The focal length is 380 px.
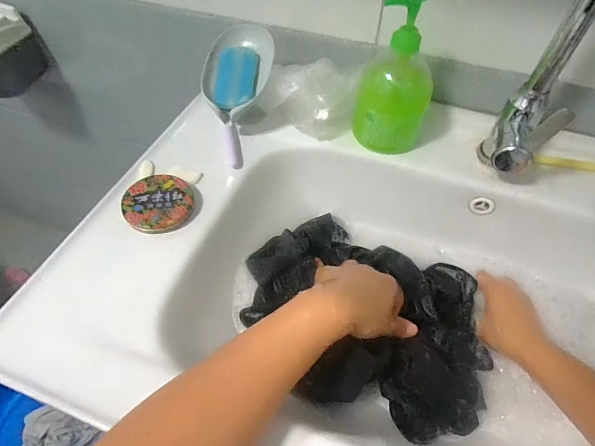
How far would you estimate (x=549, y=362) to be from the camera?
1.147ft

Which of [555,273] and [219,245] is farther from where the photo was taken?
[555,273]

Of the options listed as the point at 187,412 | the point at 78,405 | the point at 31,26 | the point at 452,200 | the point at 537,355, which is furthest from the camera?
the point at 31,26

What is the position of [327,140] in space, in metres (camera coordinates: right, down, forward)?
(0.038, -0.105, 0.481)

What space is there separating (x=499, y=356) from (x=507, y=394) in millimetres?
39

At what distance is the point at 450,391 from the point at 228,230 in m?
0.28

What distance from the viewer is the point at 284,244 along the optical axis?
17.20 inches

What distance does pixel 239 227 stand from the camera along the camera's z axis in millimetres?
433

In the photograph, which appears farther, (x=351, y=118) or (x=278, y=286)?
(x=351, y=118)

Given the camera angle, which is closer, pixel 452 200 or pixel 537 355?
pixel 537 355

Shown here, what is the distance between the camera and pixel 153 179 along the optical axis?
41.3 cm

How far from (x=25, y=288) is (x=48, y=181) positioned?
4.770ft

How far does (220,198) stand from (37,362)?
0.720ft

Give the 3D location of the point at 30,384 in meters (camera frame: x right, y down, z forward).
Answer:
(-0.204, 0.124, 0.289)

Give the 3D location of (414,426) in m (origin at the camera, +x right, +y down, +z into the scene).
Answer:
(0.106, 0.185, 0.341)

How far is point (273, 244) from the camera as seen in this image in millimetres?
438

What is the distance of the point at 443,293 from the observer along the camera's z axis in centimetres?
45.2

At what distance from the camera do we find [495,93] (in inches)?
17.89

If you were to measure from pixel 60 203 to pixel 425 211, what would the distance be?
1.58m

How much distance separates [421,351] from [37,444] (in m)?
0.74

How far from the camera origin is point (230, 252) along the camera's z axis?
0.42 m

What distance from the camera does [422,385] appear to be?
1.181 ft

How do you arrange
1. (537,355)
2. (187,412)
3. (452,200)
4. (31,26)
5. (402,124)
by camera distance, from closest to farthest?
(187,412) → (537,355) → (402,124) → (452,200) → (31,26)
